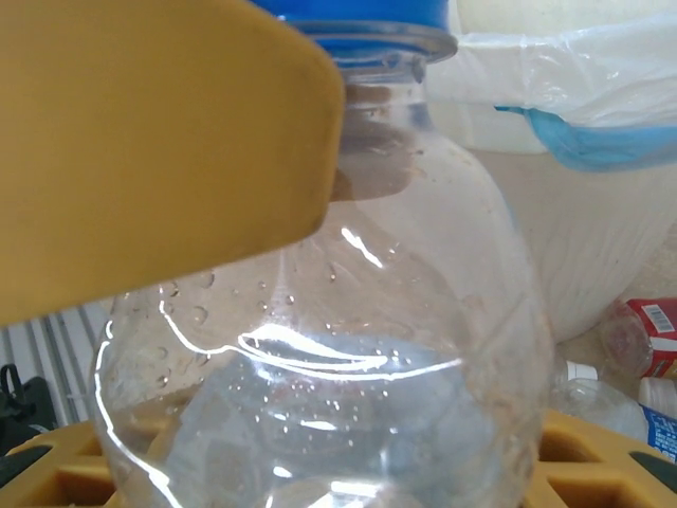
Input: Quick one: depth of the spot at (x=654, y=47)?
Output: Depth: 15.2 cm.
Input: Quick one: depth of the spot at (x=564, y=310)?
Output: Depth: 32.9 cm.
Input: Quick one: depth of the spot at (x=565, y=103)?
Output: Depth: 17.0 cm.
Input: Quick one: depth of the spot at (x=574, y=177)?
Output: Depth: 20.6 cm.
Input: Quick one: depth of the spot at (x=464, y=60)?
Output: Depth: 17.7 cm.
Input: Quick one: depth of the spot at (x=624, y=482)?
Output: Depth: 5.6 cm.
